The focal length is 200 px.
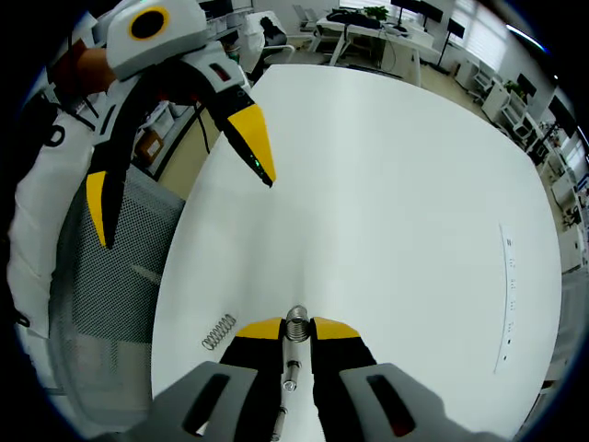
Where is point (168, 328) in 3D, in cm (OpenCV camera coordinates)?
(-17.4, 13.5, 19.1)

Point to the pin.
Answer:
(292,371)

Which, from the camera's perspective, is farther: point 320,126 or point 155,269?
point 320,126

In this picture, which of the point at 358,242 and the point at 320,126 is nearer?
the point at 358,242

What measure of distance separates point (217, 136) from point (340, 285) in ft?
5.27

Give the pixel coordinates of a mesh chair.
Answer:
(111, 305)

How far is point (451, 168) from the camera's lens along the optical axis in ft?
0.89

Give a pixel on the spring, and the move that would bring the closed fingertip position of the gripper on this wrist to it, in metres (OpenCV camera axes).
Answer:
(294, 324), offset (-0.006, -0.005, -0.021)

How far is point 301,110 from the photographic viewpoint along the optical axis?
33.0 centimetres

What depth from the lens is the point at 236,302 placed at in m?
0.21

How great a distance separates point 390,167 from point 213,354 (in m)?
0.36

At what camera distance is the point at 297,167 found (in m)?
0.27

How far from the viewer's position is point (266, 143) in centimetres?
10.1

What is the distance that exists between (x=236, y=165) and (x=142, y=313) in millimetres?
286

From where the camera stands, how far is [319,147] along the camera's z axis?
0.29 m

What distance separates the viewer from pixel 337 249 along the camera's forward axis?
0.743ft

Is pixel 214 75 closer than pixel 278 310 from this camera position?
Yes

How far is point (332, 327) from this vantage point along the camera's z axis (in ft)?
0.30

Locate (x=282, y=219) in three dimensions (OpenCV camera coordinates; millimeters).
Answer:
(-19, -10, 244)

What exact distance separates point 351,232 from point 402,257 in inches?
2.97
